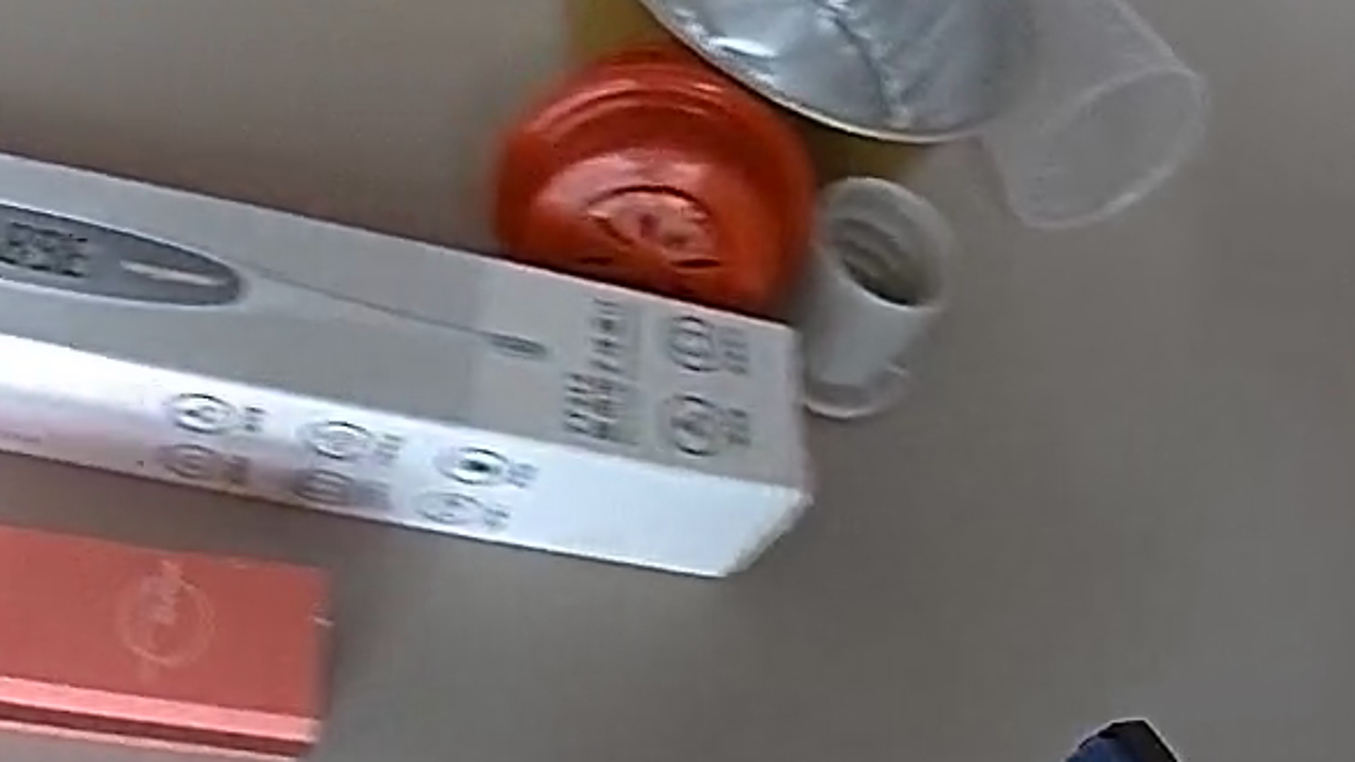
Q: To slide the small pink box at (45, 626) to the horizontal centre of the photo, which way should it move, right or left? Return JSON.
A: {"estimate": "right"}
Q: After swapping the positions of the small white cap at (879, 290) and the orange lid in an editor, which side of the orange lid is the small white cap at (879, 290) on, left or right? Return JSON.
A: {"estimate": "left"}
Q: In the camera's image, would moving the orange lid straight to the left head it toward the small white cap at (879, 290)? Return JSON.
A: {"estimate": "no"}
